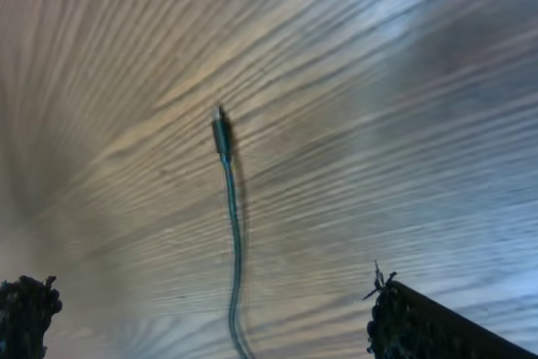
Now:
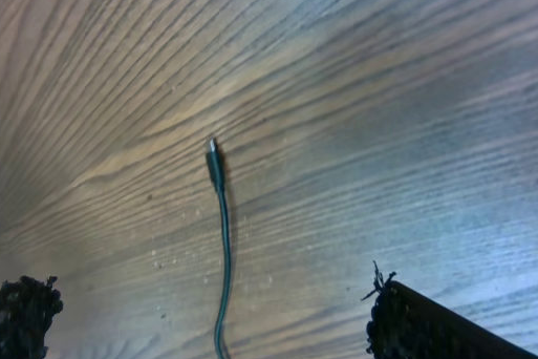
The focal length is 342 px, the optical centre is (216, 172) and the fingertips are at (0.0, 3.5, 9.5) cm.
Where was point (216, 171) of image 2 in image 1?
[222, 142]
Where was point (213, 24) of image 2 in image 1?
out of view
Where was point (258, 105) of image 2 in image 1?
[262, 67]
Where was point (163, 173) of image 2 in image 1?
[174, 146]
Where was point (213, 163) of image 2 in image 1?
[218, 133]
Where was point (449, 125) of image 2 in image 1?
[481, 75]
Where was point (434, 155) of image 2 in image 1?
[463, 114]
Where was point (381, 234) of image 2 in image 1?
[402, 211]
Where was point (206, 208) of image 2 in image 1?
[216, 182]
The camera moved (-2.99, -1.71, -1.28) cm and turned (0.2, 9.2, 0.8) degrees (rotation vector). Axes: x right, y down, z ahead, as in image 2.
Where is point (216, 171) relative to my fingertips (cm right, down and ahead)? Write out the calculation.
Same point in image 1: (222, 142)
Lens distortion: small
With the camera's turn undone = (222, 142) rotated by (-0.2, -9.2, -0.8) degrees = (166, 143)
Disparity in x = 166 - 216 = -50 px
Pixels from centre = 166 - 216 = -50 px
Depth = (focal length * move right - pixels from centre * move ahead) / disparity = (342 * (-2.99) - (-50) * (-1.28)) / (-50) = (-1022.58 - 64) / (-50) = -1086.58 / (-50) = 21.7 cm
Right of the camera = (x - centre x) * depth / focal length = (216 - 216) * 21.7 / 342 = 0.0 cm
Down from the camera = (y - centre y) * depth / focal length = (171 - 172) * 21.7 / 342 = -0.1 cm
From the fingertips = (right, down, depth) - fingertips = (0.0, -0.1, 21.7) - (0.0, 3.5, 9.5) = (0.0, -3.6, 12.2) cm
Between the fingers? no
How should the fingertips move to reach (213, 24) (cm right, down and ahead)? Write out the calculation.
Same point in image 1: out of view, so can't triangulate
Estimated depth ~ 19.0 cm
Right of the camera = (x - centre x) * depth / focal length = (213 - 216) * 19.0 / 342 = -0.2 cm
Down from the camera = (y - centre y) * depth / focal length = (24 - 172) * 19.0 / 342 = -8.2 cm
From the fingertips = (right, down, depth) - fingertips = (-0.2, -8.2, 19.0) - (0.0, 3.5, 9.5) = (-0.2, -11.7, 9.5) cm
Between the fingers? no
